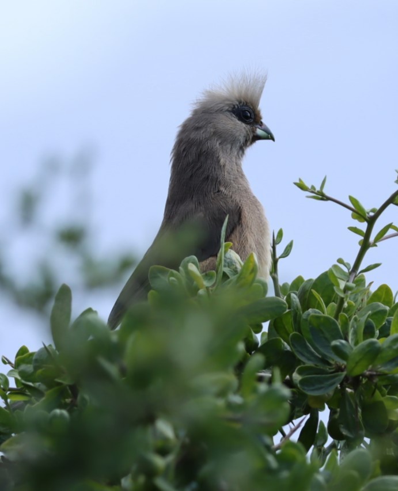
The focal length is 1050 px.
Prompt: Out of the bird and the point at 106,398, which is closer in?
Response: the point at 106,398

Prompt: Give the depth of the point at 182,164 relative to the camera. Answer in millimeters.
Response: 562 mm

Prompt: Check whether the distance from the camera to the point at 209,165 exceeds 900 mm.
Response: no

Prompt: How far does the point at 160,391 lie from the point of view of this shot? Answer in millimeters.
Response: 244 mm

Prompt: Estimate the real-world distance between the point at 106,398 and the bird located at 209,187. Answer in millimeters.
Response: 307 mm

